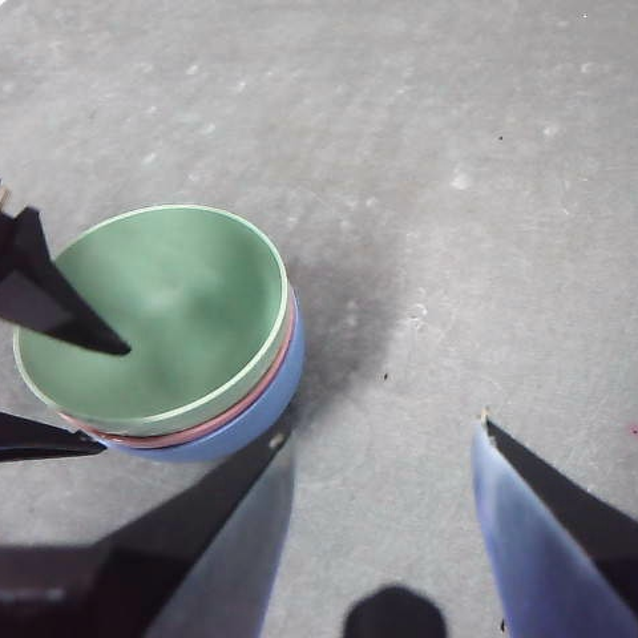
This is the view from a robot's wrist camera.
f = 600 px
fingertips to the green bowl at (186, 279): 31 cm
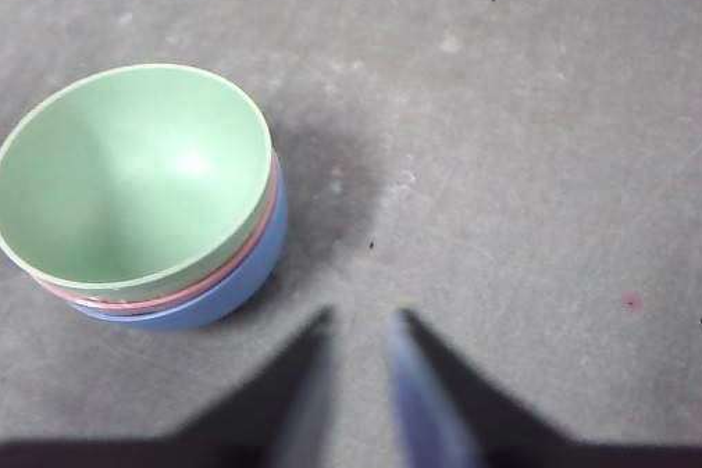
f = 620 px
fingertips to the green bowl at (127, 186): 33 cm
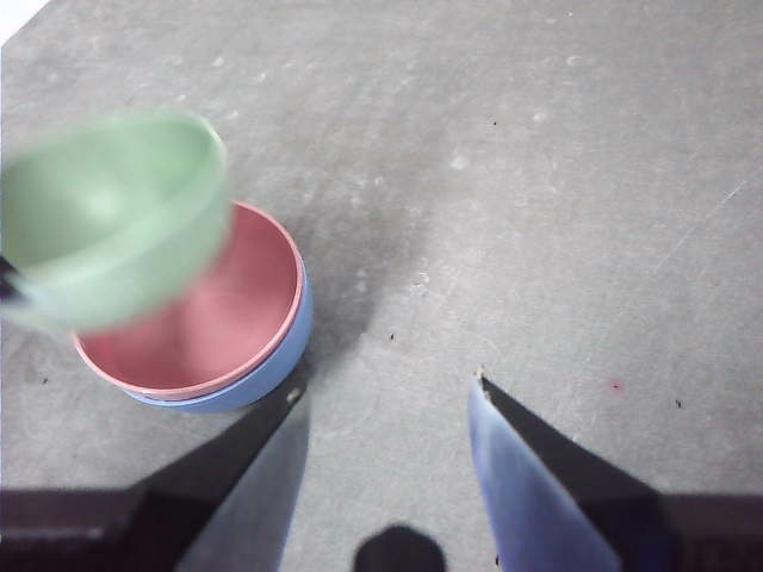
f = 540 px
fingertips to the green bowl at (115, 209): 30 cm
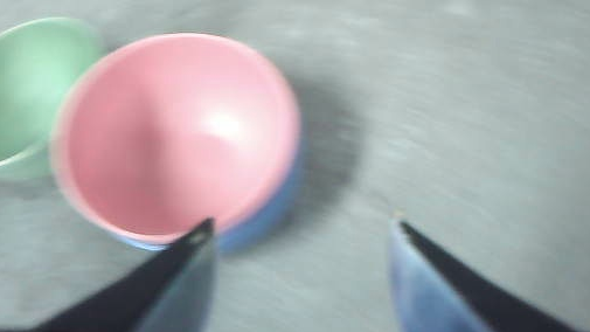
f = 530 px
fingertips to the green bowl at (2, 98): 44 cm
